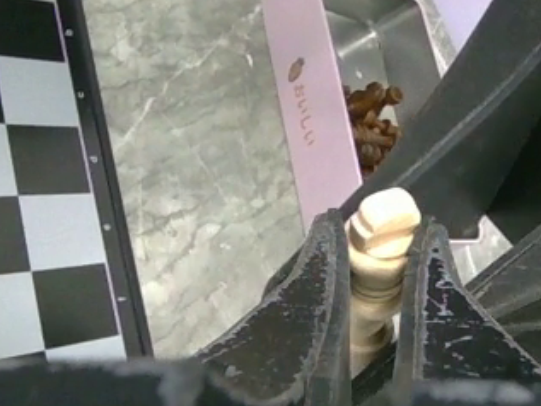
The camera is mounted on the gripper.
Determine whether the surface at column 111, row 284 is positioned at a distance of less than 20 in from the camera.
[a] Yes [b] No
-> [a] Yes
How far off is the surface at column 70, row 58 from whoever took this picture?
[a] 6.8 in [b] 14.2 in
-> [b] 14.2 in
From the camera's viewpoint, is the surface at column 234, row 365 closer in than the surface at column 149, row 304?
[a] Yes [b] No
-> [a] Yes
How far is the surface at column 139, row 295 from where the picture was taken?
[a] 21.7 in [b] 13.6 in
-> [b] 13.6 in
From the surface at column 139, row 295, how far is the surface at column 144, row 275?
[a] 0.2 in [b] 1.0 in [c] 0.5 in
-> [b] 1.0 in
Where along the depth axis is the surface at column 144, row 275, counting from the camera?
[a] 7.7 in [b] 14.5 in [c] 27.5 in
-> [b] 14.5 in
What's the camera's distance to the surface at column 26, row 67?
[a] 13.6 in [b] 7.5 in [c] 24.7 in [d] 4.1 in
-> [a] 13.6 in
